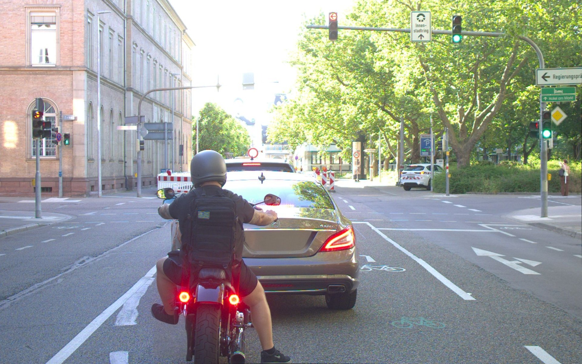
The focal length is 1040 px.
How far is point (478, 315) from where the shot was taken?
1060cm

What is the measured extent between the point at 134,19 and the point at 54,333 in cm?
5237

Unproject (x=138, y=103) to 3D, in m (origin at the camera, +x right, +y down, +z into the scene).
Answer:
(-8.76, -4.31, 60.68)

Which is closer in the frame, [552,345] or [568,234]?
[552,345]

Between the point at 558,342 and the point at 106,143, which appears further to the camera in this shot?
the point at 106,143

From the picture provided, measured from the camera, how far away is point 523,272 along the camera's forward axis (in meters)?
15.1

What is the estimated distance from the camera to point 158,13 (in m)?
69.8

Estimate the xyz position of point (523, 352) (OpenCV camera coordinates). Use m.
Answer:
(1.95, 1.43, 8.64)

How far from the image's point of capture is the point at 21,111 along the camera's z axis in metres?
48.3

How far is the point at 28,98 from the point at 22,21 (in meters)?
3.57

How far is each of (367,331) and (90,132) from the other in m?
40.2

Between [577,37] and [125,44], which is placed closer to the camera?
[577,37]

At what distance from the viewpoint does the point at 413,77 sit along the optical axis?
2295 inches

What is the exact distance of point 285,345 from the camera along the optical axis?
8.78m

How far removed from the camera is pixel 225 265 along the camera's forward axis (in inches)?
279

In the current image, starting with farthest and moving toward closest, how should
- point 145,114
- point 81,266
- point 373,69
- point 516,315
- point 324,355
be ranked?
1. point 373,69
2. point 145,114
3. point 81,266
4. point 516,315
5. point 324,355

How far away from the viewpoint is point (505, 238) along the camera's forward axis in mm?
22148

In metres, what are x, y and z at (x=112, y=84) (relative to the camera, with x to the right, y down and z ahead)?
(-9.06, -4.80, 53.35)

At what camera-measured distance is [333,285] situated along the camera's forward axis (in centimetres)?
963

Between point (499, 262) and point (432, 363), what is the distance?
8.85 m

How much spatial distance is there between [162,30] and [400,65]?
19146 mm

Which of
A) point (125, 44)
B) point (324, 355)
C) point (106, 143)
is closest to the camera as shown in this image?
point (324, 355)

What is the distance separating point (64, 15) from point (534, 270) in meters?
37.0
